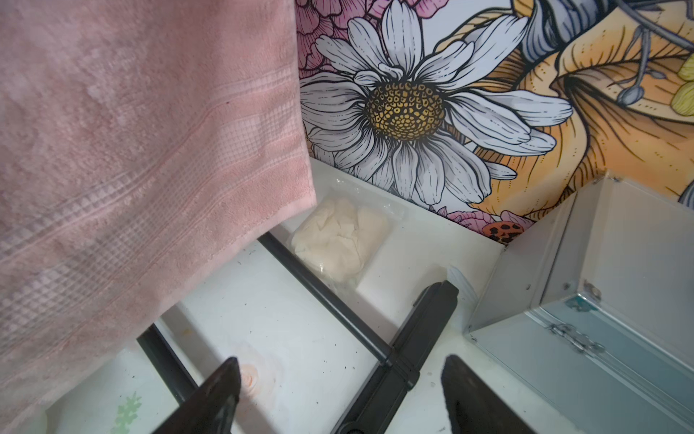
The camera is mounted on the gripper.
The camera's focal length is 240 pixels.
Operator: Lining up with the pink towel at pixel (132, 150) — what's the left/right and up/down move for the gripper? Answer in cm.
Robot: Left 11.1cm; up 6.4cm.
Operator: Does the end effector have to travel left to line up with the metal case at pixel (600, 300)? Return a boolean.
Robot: False
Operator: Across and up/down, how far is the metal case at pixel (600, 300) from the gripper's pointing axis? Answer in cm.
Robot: Right 18.6cm; down 3.4cm.
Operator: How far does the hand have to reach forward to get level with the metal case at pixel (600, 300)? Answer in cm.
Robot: Roughly 7.3cm.
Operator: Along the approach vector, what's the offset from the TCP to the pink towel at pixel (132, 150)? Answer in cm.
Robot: Roughly 6.8cm.
